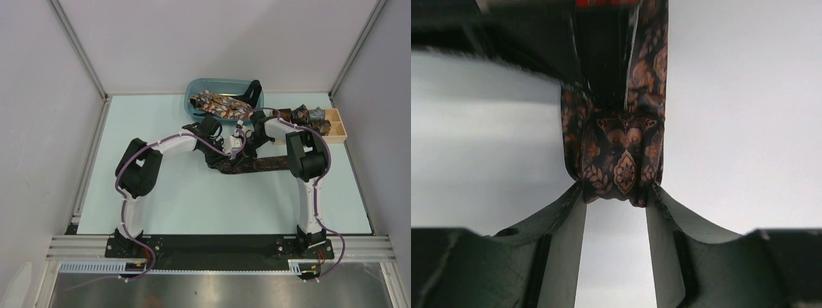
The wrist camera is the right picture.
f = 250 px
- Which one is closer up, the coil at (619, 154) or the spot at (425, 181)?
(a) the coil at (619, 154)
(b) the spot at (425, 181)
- (a) the coil at (619, 154)
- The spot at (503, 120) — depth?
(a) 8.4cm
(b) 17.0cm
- (b) 17.0cm
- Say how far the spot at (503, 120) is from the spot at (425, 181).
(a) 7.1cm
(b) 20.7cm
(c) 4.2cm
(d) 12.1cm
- (a) 7.1cm
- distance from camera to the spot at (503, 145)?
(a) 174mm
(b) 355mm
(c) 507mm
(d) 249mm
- (a) 174mm
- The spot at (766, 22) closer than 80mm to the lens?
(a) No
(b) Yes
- (a) No
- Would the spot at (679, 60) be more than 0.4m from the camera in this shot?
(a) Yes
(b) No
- (b) No
